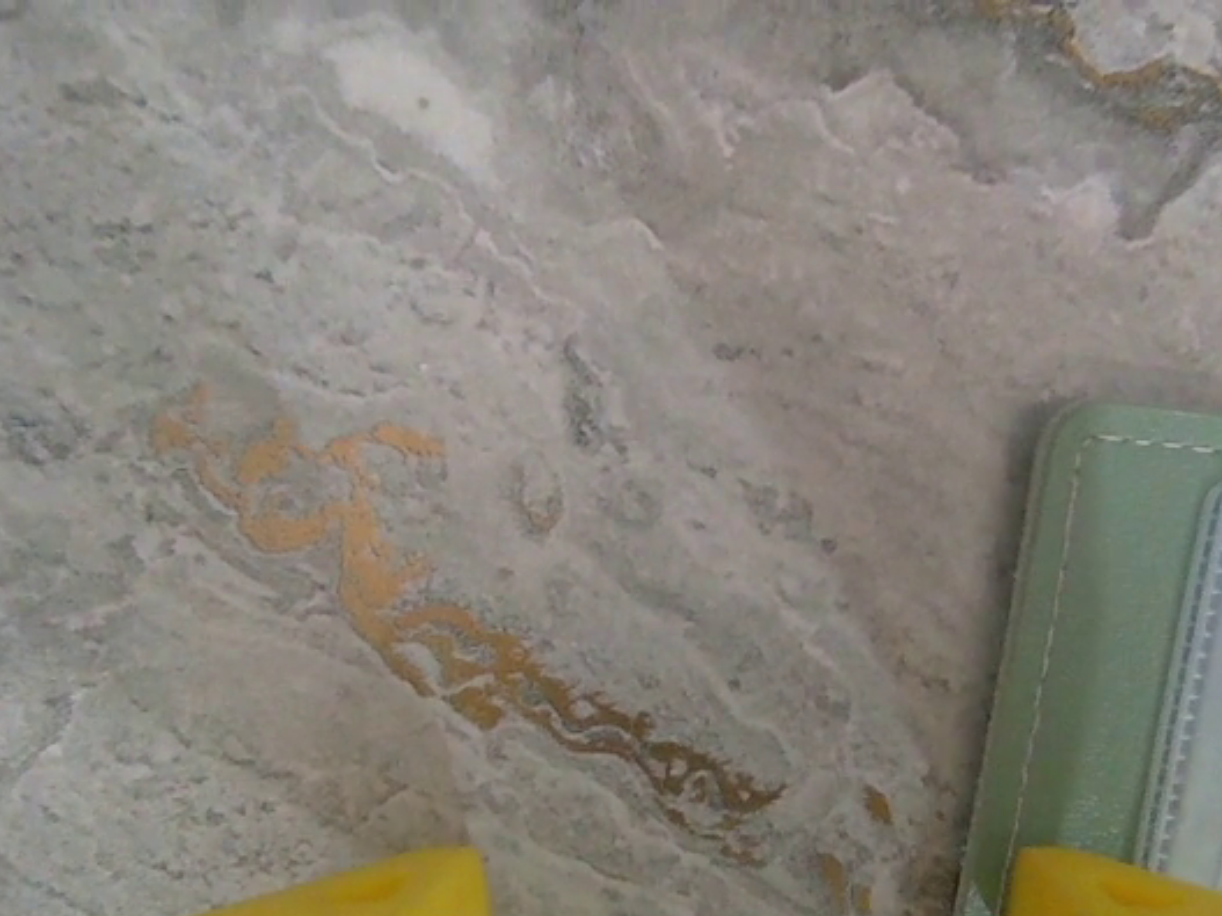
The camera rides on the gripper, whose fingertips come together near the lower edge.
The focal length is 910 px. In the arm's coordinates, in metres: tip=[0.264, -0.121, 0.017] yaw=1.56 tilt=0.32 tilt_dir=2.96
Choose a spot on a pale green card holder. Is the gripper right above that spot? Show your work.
Pale green card holder: at (1128, 476)
Going straight down, the gripper lands at: (745, 881)
Offset right in the picture ≈ 0.039 m
Offset up in the picture ≈ 0.043 m
Picture right, in the arm's axes = (cos(yaw), sin(yaw)) = (cos(1.56), sin(1.56)) = (0.011, 1.000)
Picture up, in the arm's axes = (-sin(yaw), cos(yaw)) = (-1.000, 0.011)
Move = offset right × picture right + offset up × picture up = 0.039 × (0.011, 1.000) + 0.043 × (-1.000, 0.011) = (-0.043, 0.039) m
New position = tip + move = (0.264, -0.121) + (-0.043, 0.039) = (0.221, -0.082) m
Distance to move = √((-0.043)² + 0.039²) = 0.058 m
Lined up (within 0.02 m)? 0.058 ≥ 0.02, so no
